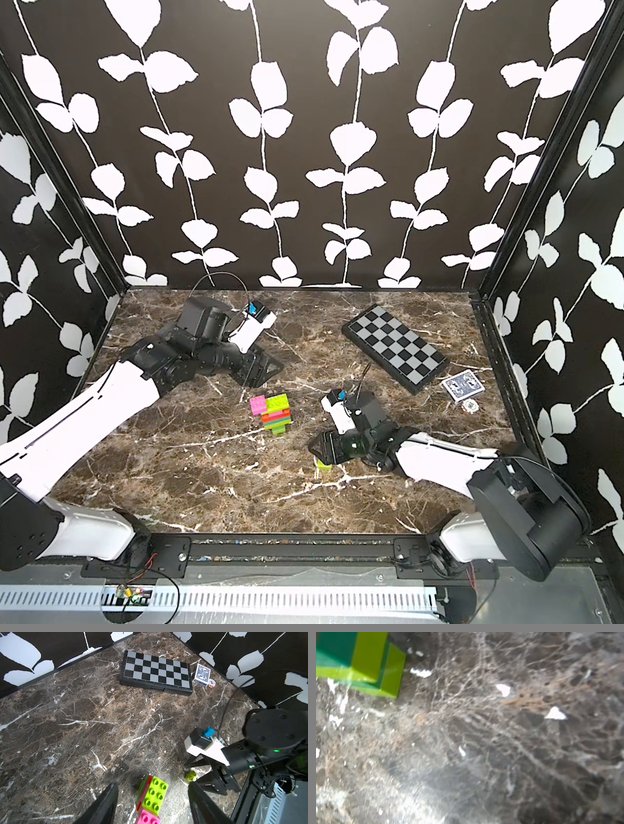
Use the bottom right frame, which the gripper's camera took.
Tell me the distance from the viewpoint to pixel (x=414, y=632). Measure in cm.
15.6 centimeters

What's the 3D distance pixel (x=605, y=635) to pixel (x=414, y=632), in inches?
4.4 inches

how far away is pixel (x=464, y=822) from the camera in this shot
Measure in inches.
4.9 inches

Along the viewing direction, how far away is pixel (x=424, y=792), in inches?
5.3 inches

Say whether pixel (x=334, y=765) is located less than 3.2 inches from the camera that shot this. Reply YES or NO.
NO

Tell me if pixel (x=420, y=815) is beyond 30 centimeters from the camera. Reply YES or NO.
NO

